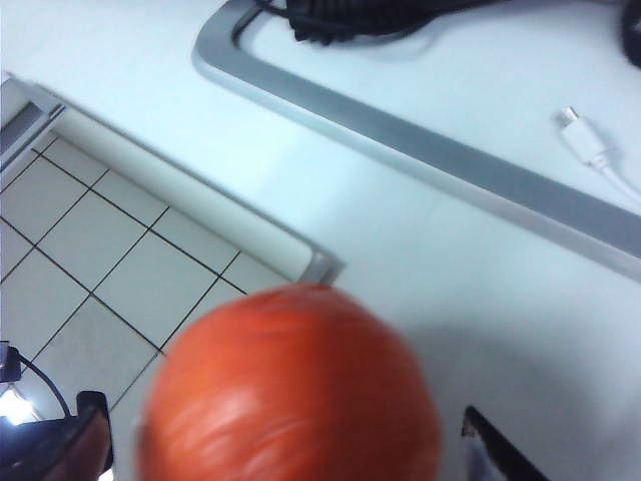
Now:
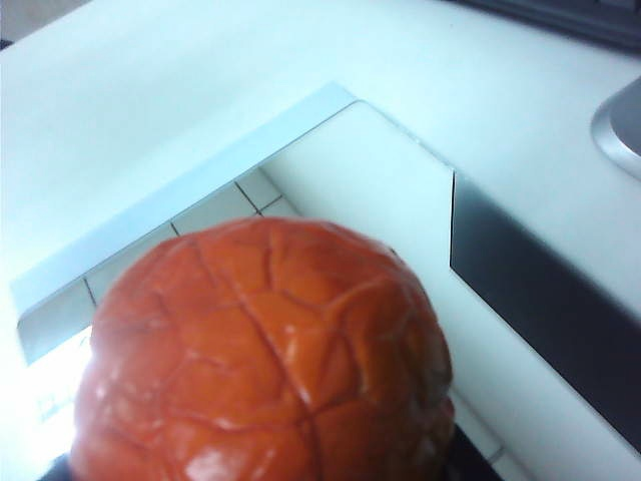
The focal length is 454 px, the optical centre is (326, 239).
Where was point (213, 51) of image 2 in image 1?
out of view
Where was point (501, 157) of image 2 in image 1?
[133, 96]
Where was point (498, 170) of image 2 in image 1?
[130, 107]
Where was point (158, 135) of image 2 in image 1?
out of view
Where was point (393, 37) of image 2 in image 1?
[60, 19]
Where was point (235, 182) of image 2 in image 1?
out of view
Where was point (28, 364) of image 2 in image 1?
out of view
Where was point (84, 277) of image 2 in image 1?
out of view
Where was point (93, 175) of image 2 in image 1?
out of view
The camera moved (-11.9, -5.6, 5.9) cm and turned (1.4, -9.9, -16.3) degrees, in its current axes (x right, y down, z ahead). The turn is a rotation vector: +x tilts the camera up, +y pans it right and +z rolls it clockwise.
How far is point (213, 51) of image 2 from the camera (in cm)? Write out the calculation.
In image 1: out of view, so can't triangulate
Estimated depth ≈ 30.8 cm
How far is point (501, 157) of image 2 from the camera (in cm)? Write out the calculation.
In image 1: (133, 96)
Lens distortion: small
Without the rotation = (133, 96) rotated by (-1.4, 9.9, 16.3) degrees = (263, 80)
Shift in x = 263 − 501 = -238 px
Pixels from centre = 263 − 326 = -63 px
Depth = (focal length × move right − pixels from centre × move ahead) / shift = (454 × (-11.9) − (-63) × 5.9) / (-238) = (-5402.6 − (-371.7)) / (-238) = -5030.9 / (-238) = 21.1 cm
